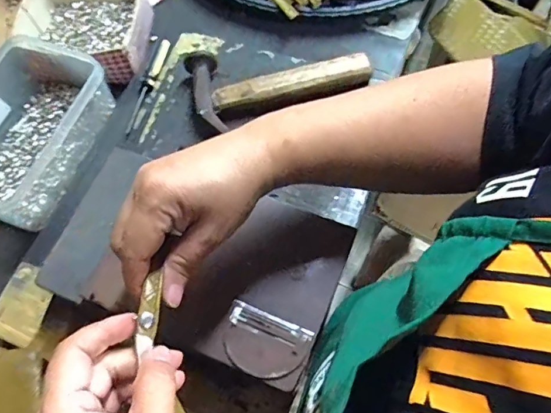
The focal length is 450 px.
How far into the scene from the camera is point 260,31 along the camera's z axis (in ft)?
1.92

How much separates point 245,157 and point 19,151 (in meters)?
0.38

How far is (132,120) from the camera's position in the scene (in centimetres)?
50.4

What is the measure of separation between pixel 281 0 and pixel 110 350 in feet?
1.55

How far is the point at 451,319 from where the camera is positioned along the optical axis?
0.689ft

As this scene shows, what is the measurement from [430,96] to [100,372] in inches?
9.73

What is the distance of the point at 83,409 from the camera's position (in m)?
0.20

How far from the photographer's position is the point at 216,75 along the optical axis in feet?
1.74

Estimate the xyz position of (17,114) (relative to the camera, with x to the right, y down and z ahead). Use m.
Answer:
(-0.307, -0.109, 0.525)

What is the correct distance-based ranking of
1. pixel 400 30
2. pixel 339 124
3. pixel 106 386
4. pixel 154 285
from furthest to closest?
1. pixel 400 30
2. pixel 339 124
3. pixel 154 285
4. pixel 106 386

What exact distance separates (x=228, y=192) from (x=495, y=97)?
0.17 meters

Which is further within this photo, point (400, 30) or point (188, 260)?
point (400, 30)

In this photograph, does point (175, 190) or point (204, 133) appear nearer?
point (175, 190)

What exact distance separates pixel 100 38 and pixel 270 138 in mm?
418

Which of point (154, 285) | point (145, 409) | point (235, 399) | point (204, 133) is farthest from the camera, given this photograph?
point (204, 133)

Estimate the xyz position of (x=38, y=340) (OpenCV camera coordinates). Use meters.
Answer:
(-0.222, 0.126, 0.406)

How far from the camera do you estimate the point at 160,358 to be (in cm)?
22.8

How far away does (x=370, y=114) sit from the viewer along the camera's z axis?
278 mm

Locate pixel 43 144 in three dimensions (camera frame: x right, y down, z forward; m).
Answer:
(-0.272, -0.072, 0.516)

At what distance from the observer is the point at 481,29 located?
2.373ft

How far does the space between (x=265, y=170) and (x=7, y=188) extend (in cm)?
37.1

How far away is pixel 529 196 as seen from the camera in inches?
8.42

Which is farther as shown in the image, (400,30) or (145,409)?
(400,30)
